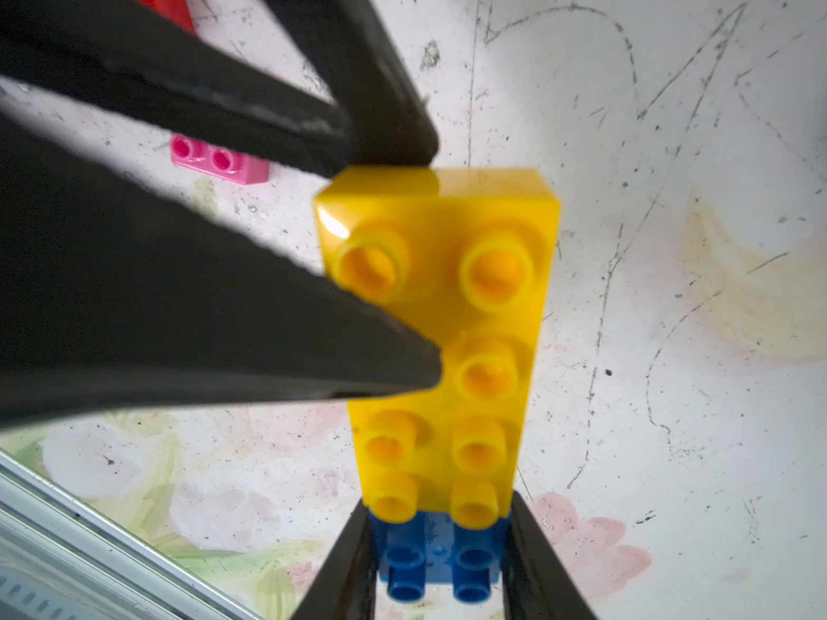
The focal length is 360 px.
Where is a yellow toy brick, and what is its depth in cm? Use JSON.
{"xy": [437, 243], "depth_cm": 4.8}
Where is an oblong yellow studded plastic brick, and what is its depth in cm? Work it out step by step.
Position in the image: (479, 437)
Endpoints: (476, 416), (481, 475)
Span in the image = √((481 - 476)² + (475 - 416)²) = 59 px
Actual span ≈ 1.1 cm
Distance from the camera = focal length · actual span / span in the image = 360 · 1.1 / 59 = 6.7 cm
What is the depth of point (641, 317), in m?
0.18
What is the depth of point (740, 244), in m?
0.17
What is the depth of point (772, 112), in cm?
15.0
